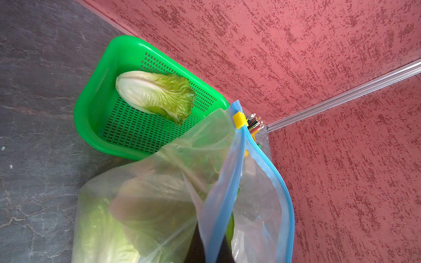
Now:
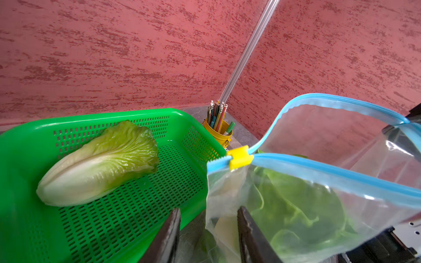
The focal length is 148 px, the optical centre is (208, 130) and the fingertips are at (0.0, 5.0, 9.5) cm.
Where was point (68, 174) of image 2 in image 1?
[135, 81]
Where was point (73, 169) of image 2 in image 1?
[139, 81]
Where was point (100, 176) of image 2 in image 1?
[148, 97]
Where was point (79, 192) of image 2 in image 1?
[132, 96]
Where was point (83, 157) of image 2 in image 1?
[148, 79]
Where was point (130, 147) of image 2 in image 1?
[176, 95]
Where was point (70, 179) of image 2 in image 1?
[134, 85]
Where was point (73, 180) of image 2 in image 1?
[135, 86]
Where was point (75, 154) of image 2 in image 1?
[145, 74]
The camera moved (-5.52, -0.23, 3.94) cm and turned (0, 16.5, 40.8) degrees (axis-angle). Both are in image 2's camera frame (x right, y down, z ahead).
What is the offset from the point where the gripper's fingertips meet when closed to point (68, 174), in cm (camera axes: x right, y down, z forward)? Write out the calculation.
Match in image 1: (135, 81)
Lens distortion: small, but non-square pixels can throw off triangulation
Estimated depth ≈ 22.4 cm
Right of the camera ≈ -21.3 cm
Down from the camera ≈ 6.2 cm
From the fingertips = (right, down, depth) - fingertips = (-21.3, 6.2, 22.4) - (0.0, 5.0, 9.5) = (-21.3, 1.2, 12.9) cm
Is that point where the fingertips would close? no
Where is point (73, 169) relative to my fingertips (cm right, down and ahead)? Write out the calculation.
Match in image 1: (139, 81)
Lens distortion: small, but non-square pixels can throw off triangulation
Estimated depth ≈ 22.8 cm
Right of the camera ≈ -20.9 cm
Down from the camera ≈ 5.7 cm
From the fingertips = (right, down, depth) - fingertips = (-20.9, 5.7, 22.8) - (0.0, 5.0, 9.5) = (-20.9, 0.7, 13.3) cm
Is that point where the fingertips would close? no
